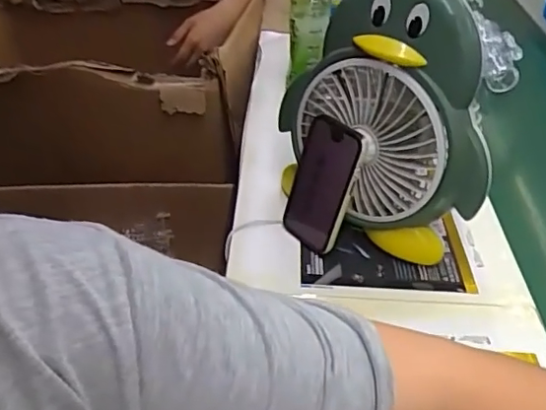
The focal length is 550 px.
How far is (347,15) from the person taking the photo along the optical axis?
0.566 meters

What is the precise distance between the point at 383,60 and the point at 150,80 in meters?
0.500

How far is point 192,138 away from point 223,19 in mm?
293

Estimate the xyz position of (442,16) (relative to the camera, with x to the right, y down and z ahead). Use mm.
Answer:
(159, -177, 516)

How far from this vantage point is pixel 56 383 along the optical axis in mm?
214

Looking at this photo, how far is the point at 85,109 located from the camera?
930 millimetres

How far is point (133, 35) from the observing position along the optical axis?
1.233 m

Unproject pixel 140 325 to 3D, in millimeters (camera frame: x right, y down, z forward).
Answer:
(-57, 52, 236)

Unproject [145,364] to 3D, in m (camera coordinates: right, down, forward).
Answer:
(-0.056, 0.069, 0.239)

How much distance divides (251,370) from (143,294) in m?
0.064

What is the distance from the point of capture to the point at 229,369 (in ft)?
0.841

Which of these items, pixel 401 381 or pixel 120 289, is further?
pixel 401 381

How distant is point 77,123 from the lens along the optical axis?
939 mm

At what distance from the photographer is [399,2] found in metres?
0.537

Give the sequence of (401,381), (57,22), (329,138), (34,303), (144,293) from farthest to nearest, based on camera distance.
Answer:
(57,22) > (329,138) > (401,381) > (144,293) > (34,303)

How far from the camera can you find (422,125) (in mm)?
561

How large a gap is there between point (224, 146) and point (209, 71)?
131 mm

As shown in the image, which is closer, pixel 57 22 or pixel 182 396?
pixel 182 396

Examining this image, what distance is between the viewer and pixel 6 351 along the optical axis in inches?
8.20

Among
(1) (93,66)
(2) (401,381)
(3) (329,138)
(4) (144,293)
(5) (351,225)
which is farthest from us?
(1) (93,66)

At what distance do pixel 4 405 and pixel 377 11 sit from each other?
1.566 ft

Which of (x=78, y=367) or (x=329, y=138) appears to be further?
(x=329, y=138)

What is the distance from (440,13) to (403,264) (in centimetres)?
27.7
